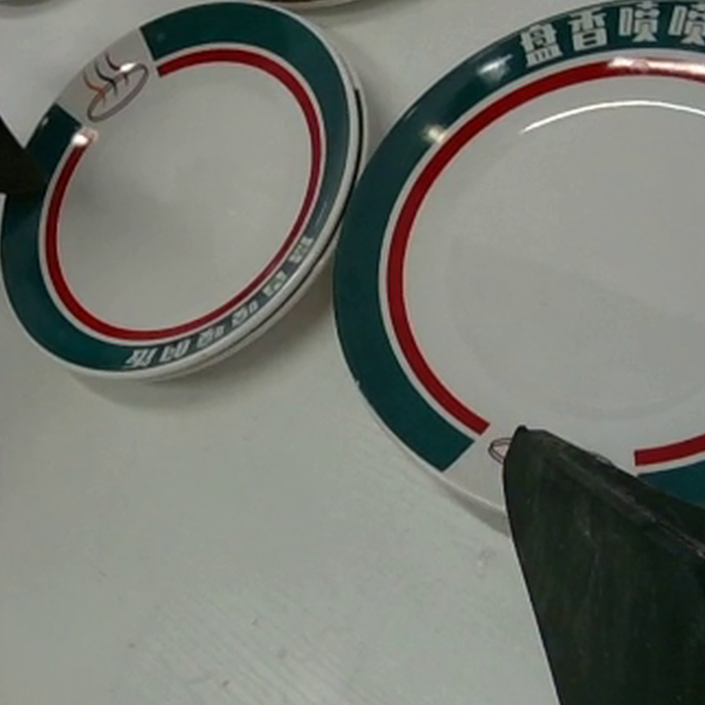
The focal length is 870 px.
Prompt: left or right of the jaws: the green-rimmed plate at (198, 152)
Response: Left.

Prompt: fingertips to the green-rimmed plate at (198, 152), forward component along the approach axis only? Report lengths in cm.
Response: About 27.0 centimeters.

